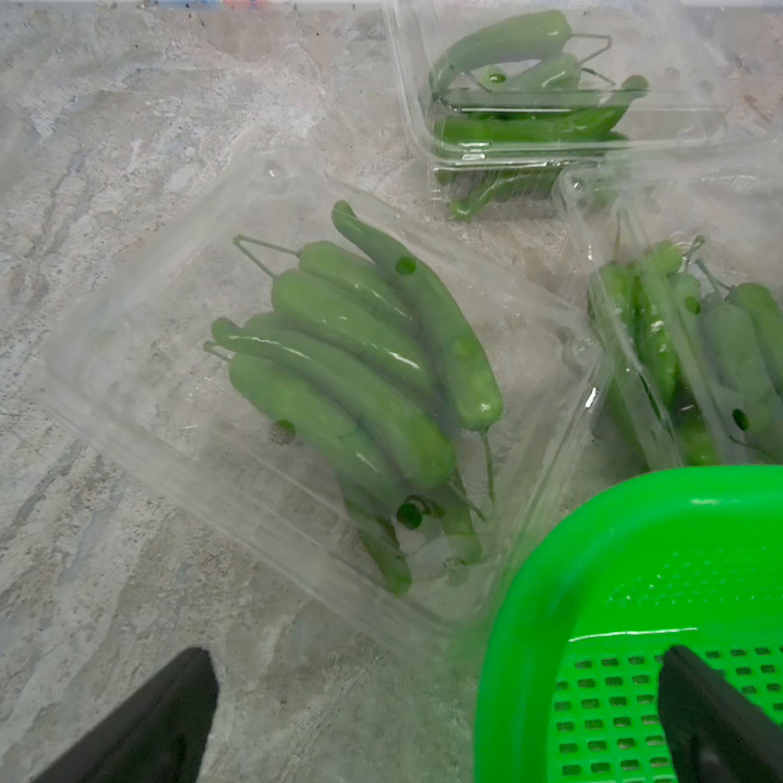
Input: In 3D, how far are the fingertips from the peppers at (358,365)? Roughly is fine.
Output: 11 cm
